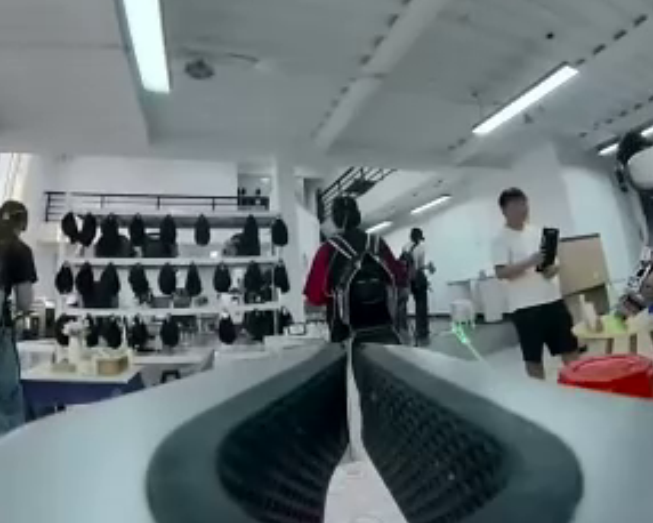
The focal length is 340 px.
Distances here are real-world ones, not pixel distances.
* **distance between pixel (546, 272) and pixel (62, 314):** 370 centimetres
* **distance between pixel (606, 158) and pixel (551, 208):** 175 centimetres
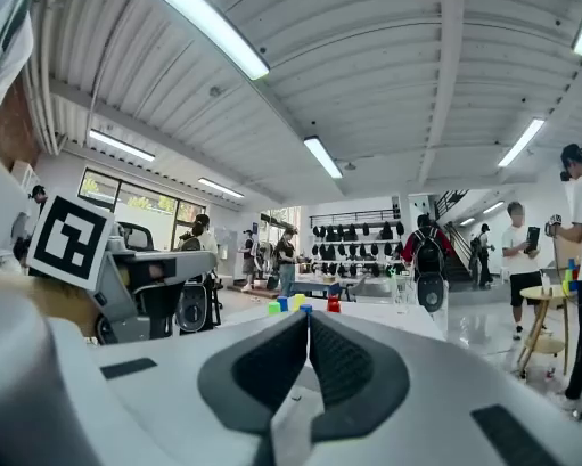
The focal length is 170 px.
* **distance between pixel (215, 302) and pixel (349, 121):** 316 centimetres
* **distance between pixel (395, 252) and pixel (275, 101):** 323 centimetres
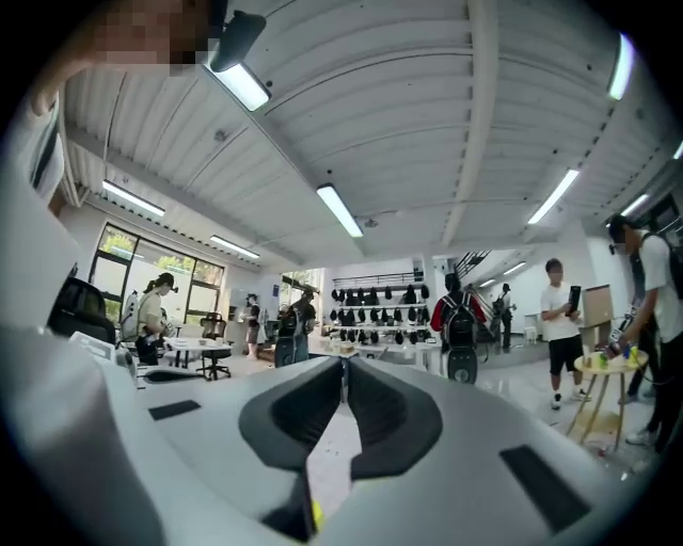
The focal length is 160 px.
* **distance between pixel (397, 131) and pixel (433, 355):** 354 centimetres
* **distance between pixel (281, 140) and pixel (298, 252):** 308 centimetres
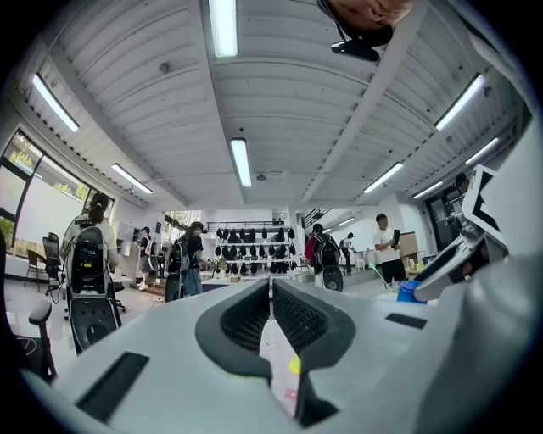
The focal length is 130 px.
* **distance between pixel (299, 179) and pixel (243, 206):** 189 centimetres
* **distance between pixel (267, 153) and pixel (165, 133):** 180 centimetres
